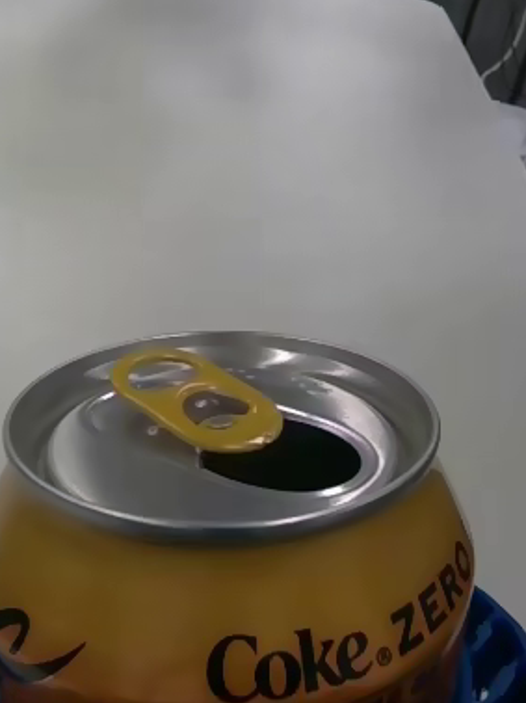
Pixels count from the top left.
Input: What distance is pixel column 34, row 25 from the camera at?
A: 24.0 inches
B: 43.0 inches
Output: A
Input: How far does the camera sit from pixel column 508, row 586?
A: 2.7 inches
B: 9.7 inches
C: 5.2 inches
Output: B
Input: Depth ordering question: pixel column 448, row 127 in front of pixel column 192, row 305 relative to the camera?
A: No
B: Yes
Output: A
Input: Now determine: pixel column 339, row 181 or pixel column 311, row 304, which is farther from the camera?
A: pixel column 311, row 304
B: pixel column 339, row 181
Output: B
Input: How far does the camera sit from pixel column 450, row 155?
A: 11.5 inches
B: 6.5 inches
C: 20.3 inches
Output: C
